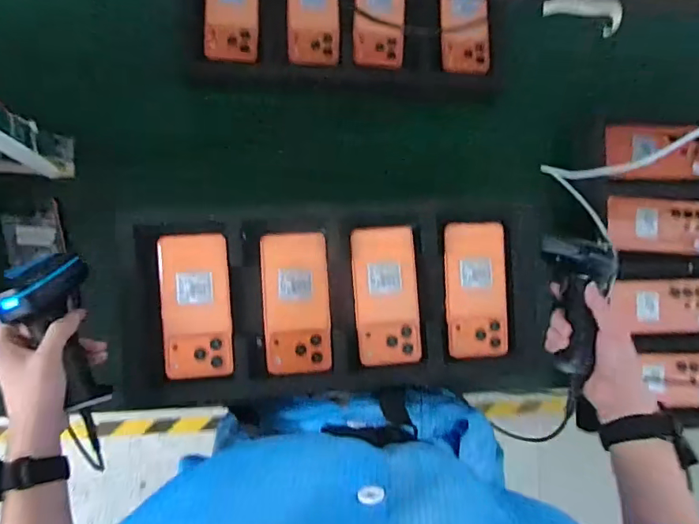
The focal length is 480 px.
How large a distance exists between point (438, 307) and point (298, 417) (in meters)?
0.209

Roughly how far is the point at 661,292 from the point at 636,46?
0.356 m

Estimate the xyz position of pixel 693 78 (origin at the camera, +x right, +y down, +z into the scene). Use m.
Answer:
(0.448, -0.240, 0.625)

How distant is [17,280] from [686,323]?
0.872 metres

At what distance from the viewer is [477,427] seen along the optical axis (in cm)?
55.0

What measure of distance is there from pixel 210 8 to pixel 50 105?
259mm

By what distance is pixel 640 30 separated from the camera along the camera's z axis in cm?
64.0

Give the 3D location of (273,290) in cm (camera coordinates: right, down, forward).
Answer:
(-8.9, 3.4, 56.0)

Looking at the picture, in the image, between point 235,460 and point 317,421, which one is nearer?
point 235,460

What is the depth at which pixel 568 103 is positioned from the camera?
0.738m

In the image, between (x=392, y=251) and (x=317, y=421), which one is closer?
(x=317, y=421)

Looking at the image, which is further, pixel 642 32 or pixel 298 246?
pixel 642 32

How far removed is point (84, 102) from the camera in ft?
2.167

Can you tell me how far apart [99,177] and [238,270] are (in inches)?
11.58

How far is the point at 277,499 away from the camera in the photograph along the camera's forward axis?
35.2cm

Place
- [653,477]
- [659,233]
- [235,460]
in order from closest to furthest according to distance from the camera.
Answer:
[235,460], [653,477], [659,233]

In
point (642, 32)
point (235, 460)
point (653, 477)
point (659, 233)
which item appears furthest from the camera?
point (659, 233)

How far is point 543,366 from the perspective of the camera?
582mm

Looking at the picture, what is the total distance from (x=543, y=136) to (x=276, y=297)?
1.701 ft

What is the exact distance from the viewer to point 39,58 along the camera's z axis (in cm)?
62.0

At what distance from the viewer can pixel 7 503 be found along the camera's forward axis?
1.390ft

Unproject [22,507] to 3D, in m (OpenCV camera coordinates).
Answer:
(-0.292, 0.219, 0.427)

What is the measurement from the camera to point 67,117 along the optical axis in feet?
2.164
